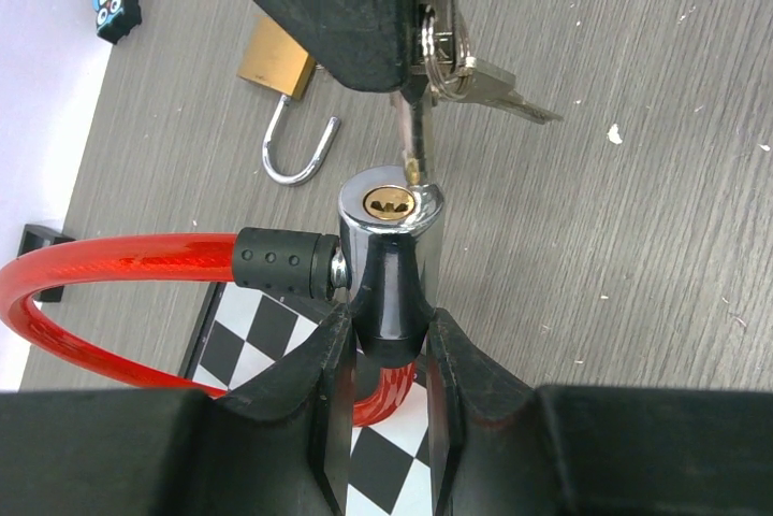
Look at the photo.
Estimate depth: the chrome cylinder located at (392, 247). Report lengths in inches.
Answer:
Looks like 3.9 inches.
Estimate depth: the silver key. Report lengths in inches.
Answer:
Looks like 3.7 inches.
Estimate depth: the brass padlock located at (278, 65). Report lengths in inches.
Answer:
Looks like 13.4 inches.
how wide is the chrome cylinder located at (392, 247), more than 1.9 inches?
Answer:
No
